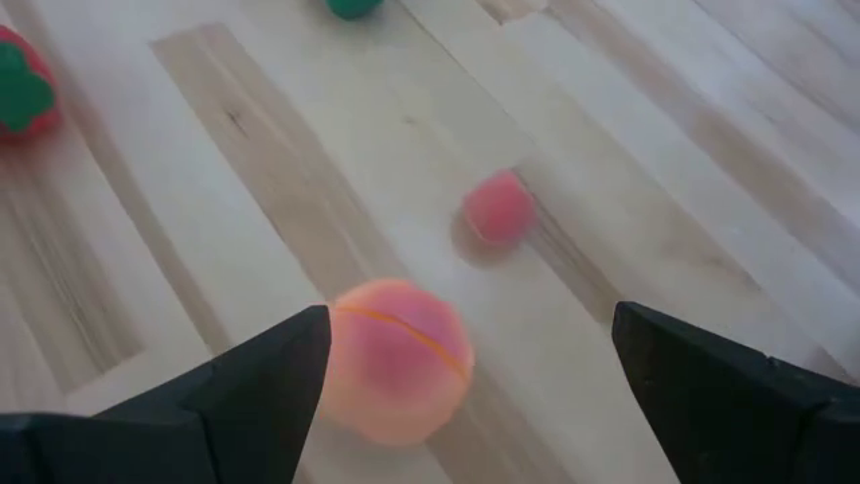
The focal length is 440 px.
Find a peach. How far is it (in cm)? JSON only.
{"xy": [401, 358], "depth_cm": 12.6}
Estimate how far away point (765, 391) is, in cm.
6.3
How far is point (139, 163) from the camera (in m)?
0.183
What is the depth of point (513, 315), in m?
0.186
